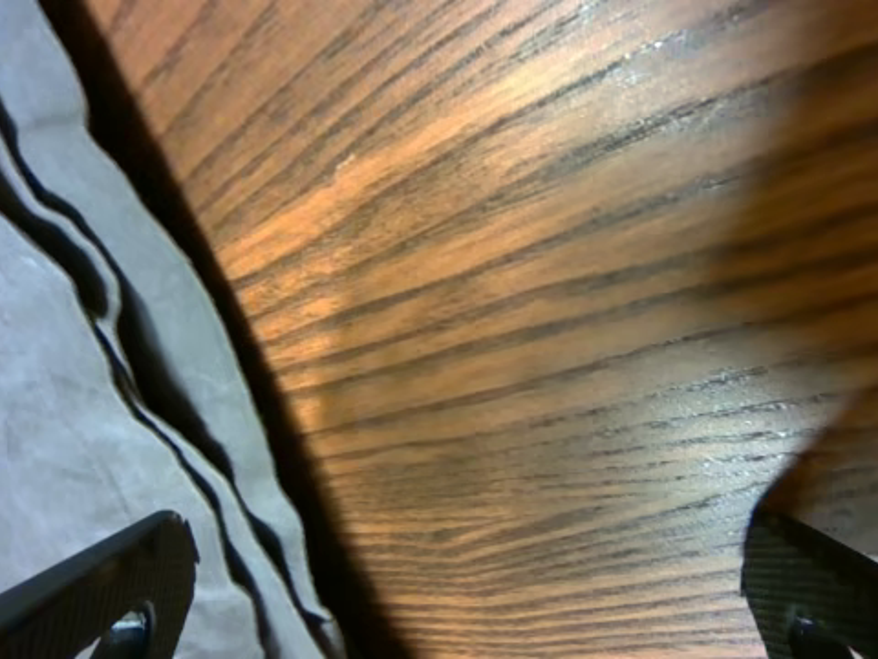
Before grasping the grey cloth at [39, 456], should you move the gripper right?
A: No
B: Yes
A
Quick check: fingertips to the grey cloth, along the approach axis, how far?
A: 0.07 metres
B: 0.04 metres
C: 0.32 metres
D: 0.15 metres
A
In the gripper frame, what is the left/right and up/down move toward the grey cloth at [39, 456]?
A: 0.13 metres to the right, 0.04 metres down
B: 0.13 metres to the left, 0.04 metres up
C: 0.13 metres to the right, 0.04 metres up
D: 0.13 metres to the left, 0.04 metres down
D
